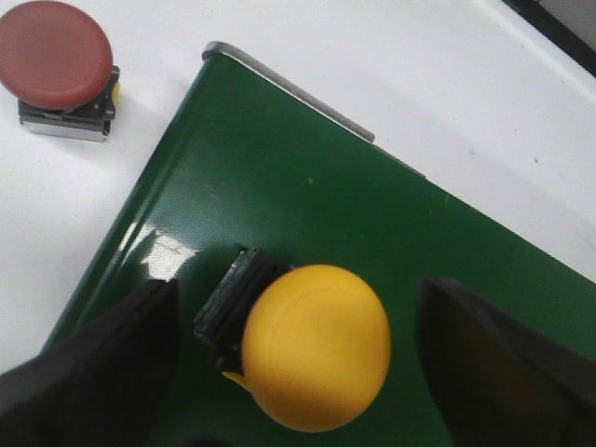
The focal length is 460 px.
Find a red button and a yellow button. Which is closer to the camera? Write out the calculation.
Red button: pixel (54, 48), depth: about 16.0 cm
Yellow button: pixel (318, 339), depth: about 11.6 cm
Comparison: 11.6 < 16.0
Closer: yellow button
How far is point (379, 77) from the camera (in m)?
0.293
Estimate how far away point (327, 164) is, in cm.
19.7
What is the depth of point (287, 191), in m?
0.190
